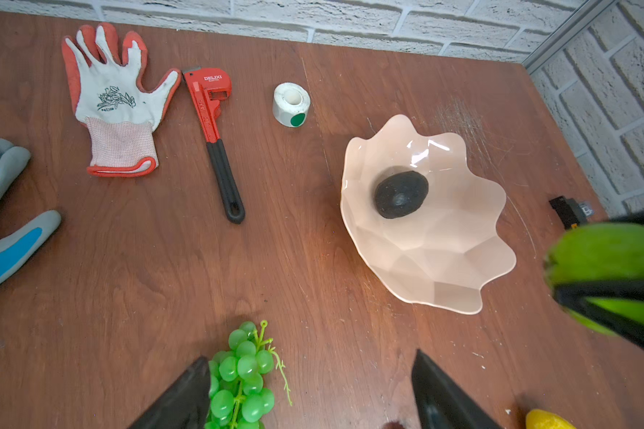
Prompt: If a printed copy of the photo were rotated by 180 degrees twice, where would the red pipe wrench at (208, 82) be, left or right?
Response: left

Prompt: From the camera's viewpoint, on which side of the white tape roll at (291, 97) is the red-and-white glove at (121, 112) not located: right or left?
Response: right

Prompt: Which vertical line of a 3x3 composition grid lies farther from the red pipe wrench at (208, 82): left or right?
Response: right

Prompt: Suppose a coordinate system puts the white tape roll at (291, 97) at a higher x than the red-and-white glove at (121, 112). Toward which image side, left or right, does x increase?
Response: right

